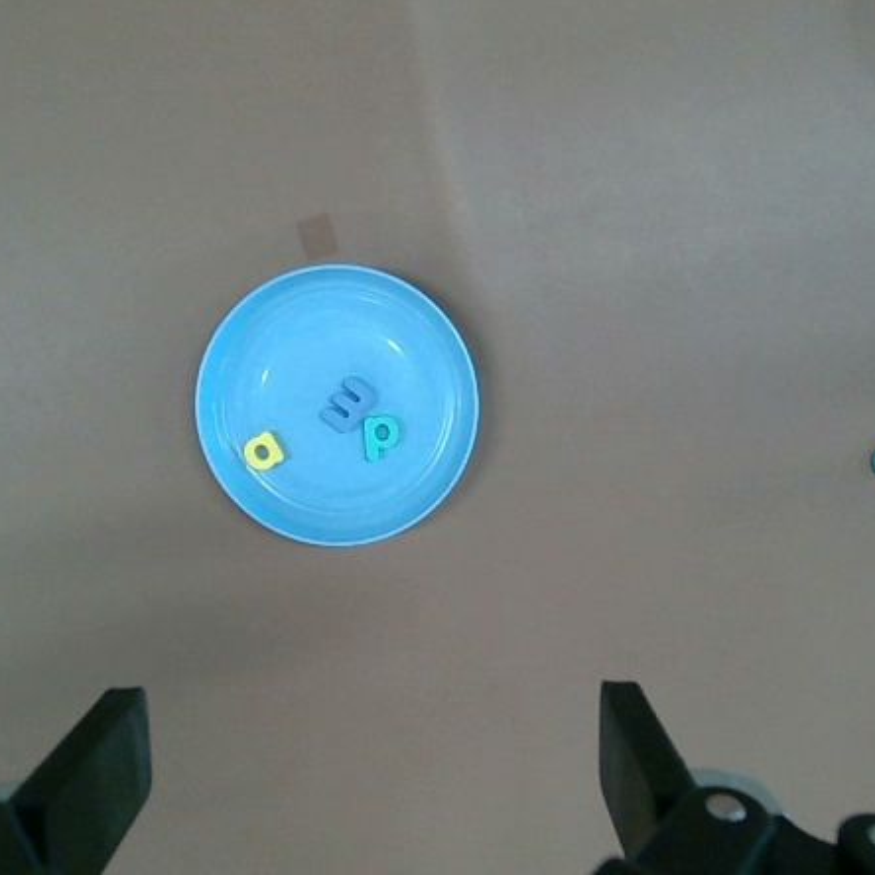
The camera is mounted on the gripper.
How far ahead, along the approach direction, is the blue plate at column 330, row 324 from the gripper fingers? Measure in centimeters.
Around 39.3 cm.
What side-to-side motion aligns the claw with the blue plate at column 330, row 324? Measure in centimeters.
5.9 cm to the left.
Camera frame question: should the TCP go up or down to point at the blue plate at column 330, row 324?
Up.
